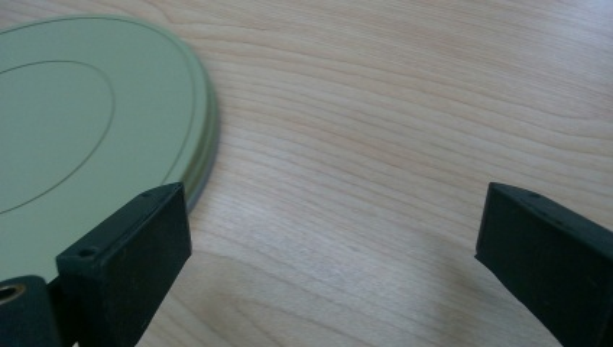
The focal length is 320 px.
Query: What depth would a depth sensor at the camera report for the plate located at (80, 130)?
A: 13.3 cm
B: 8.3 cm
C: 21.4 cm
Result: A
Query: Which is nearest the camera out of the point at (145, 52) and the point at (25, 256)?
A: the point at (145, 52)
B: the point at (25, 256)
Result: B
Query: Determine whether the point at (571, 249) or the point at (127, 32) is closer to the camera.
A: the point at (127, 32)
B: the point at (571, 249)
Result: B
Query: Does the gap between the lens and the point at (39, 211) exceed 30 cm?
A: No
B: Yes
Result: A
